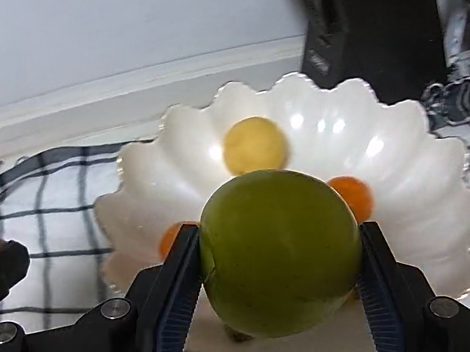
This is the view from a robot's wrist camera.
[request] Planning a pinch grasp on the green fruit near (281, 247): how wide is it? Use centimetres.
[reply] approximately 4.2 centimetres
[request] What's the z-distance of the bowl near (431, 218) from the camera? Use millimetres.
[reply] approximately 295 millimetres
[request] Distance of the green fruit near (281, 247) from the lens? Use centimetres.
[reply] approximately 9.1 centimetres
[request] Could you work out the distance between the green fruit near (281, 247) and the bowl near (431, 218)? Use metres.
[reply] approximately 0.242 metres
